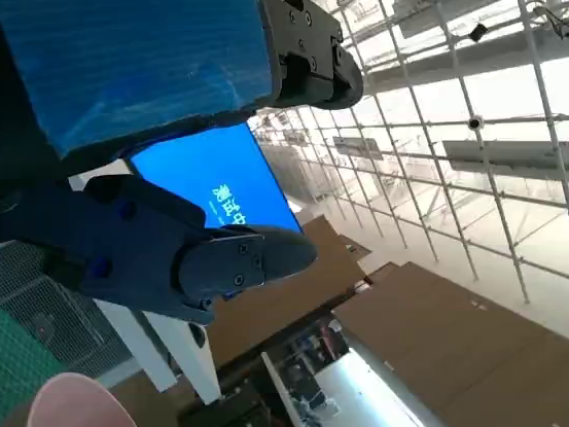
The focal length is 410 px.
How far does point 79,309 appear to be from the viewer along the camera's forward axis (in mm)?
1228

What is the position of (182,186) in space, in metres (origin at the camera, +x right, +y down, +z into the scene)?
(-0.297, -0.078, 1.178)

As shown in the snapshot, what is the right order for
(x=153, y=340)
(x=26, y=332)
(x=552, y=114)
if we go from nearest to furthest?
1. (x=26, y=332)
2. (x=153, y=340)
3. (x=552, y=114)

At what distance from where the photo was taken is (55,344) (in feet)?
4.020

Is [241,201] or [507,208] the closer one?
[241,201]

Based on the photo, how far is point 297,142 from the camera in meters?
5.526

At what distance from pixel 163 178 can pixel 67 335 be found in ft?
1.917

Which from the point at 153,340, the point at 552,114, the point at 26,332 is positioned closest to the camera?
the point at 26,332

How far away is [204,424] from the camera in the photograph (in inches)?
122.03

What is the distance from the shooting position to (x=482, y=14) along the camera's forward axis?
2.601 metres

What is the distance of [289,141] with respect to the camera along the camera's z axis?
5513 millimetres

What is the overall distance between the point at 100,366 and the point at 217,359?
223.7 cm

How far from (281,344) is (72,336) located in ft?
8.238

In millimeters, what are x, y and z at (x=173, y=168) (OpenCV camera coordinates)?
(-319, -130, 1158)

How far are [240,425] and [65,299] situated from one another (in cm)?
222.6

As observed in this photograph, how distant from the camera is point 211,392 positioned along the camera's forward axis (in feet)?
3.919

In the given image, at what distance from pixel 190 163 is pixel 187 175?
0.037 m

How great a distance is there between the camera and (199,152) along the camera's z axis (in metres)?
1.187

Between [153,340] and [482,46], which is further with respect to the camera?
[482,46]

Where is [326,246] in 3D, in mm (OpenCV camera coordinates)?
(416, 324, 3986)

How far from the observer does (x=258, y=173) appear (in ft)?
4.225

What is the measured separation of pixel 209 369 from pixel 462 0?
2.699m

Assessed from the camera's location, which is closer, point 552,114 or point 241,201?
point 241,201
